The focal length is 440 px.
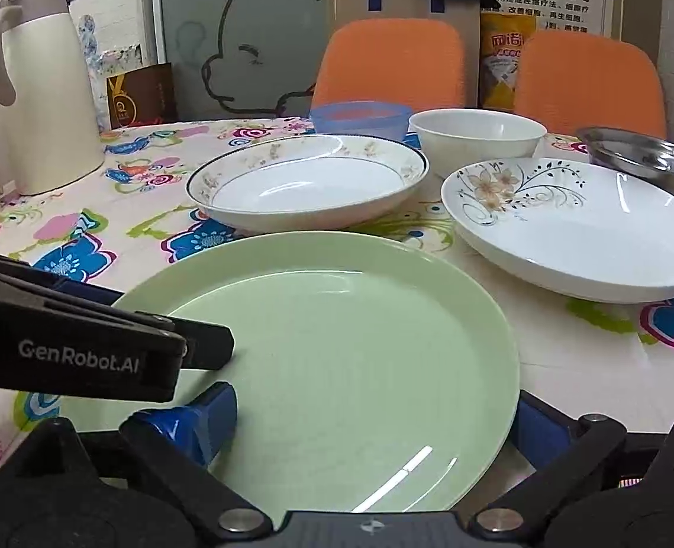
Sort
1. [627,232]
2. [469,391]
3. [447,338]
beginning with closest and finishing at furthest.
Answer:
[469,391]
[447,338]
[627,232]

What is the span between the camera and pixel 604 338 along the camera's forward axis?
0.586 feet

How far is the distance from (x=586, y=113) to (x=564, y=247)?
0.761 metres

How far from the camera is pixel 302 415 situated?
159 millimetres

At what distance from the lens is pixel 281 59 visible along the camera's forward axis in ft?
4.935

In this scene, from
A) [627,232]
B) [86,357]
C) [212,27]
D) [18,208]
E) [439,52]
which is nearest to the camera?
[86,357]

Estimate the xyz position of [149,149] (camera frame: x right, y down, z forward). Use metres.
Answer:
(-0.249, -0.164, 0.532)

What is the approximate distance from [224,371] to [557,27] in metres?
1.428

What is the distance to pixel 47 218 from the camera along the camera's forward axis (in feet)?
1.206

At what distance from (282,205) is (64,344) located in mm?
258

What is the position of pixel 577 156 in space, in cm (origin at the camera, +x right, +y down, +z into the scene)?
(25.8, -13.0, 41.7)

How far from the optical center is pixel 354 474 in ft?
0.418

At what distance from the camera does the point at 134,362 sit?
3.81 inches

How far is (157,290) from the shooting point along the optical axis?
212 mm

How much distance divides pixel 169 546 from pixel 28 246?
0.365 metres

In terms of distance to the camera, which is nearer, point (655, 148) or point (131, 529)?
point (131, 529)

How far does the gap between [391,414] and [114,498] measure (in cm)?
11.1

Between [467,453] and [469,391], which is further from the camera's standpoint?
[469,391]

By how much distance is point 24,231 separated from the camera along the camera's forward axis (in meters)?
0.345

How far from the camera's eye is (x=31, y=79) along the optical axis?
373 mm

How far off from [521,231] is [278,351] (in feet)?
0.573

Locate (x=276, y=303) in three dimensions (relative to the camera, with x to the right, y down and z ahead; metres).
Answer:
(-0.030, 0.015, 0.218)

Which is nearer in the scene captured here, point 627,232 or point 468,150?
point 627,232
